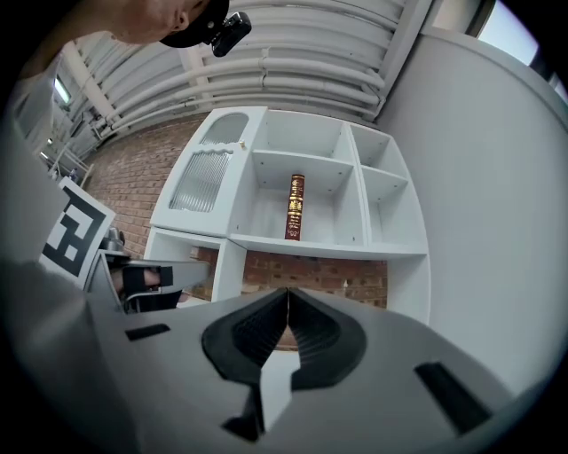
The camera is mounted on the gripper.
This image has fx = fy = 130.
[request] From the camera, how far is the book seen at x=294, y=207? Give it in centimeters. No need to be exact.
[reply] 45
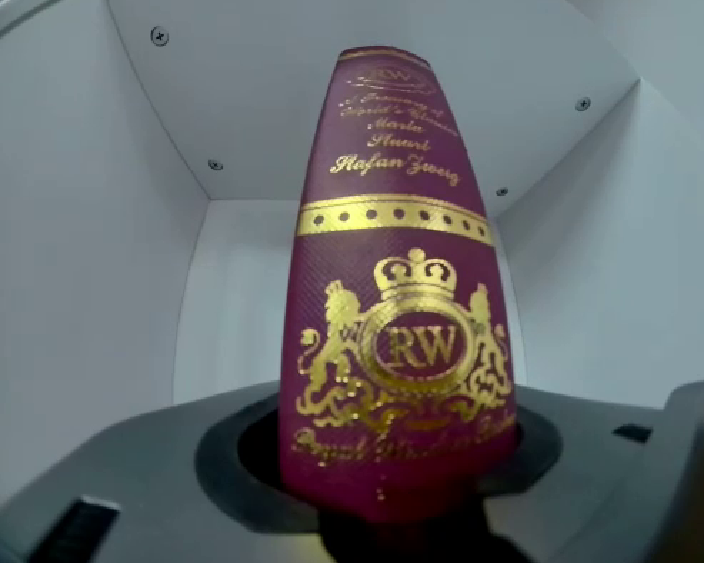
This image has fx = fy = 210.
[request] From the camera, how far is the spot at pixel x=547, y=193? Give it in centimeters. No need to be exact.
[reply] 16
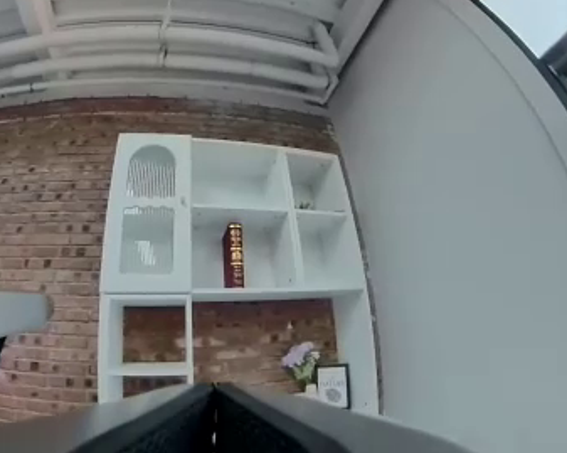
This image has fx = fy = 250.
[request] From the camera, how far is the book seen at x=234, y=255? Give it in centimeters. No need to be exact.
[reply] 94
